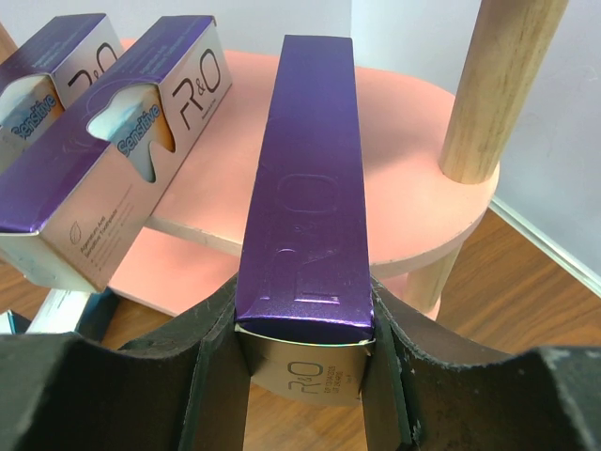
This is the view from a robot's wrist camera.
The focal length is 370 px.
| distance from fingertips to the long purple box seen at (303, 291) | 1.7 inches. |
